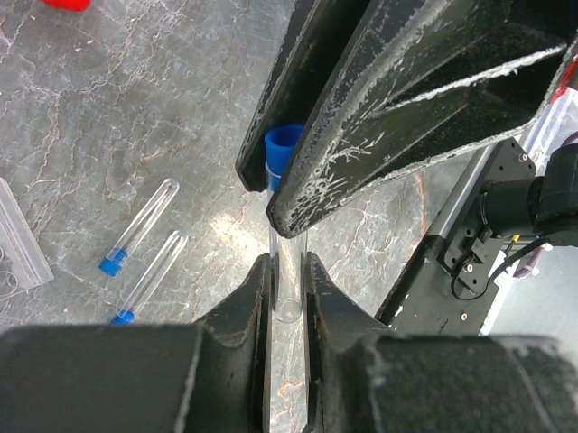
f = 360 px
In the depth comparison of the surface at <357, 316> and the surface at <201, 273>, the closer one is the surface at <357, 316>.
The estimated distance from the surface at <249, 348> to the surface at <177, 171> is 24.4 centimeters.
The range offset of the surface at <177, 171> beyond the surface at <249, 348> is 22.0 centimeters.
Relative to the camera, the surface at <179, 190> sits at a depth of 28.4 centimeters.
